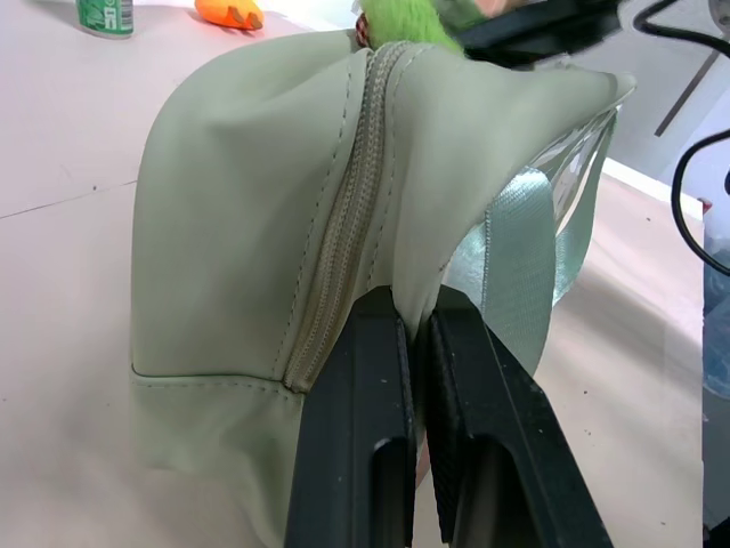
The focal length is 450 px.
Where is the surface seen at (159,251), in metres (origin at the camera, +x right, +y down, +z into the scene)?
(-0.050, -0.005, 0.109)

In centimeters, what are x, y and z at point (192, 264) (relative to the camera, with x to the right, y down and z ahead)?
(-4.2, -0.2, 10.8)

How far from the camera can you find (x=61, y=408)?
6.65 inches

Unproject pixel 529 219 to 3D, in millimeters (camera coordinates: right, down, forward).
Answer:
(46, -15, 127)

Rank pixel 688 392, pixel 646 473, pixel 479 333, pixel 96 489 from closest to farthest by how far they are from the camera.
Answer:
pixel 479 333
pixel 96 489
pixel 646 473
pixel 688 392

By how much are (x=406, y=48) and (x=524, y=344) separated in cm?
9.4

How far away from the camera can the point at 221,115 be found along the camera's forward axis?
0.336 feet

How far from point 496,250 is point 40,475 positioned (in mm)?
166

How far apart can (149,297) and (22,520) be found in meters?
0.094

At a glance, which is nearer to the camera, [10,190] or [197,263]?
[197,263]

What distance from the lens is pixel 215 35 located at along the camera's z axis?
593 millimetres

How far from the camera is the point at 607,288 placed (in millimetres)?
378

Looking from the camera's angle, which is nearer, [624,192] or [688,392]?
[688,392]

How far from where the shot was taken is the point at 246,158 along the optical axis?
0.332 feet

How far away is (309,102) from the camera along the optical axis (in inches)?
3.80

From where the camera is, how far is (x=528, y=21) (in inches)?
6.21

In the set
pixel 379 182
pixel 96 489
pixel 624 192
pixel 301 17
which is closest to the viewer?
pixel 379 182

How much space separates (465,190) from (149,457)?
5.17 inches

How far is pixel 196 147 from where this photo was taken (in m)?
0.104

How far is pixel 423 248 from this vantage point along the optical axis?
0.081 m

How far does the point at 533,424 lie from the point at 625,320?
1.104 ft

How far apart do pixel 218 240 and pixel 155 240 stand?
1.6 centimetres

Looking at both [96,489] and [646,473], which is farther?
[646,473]
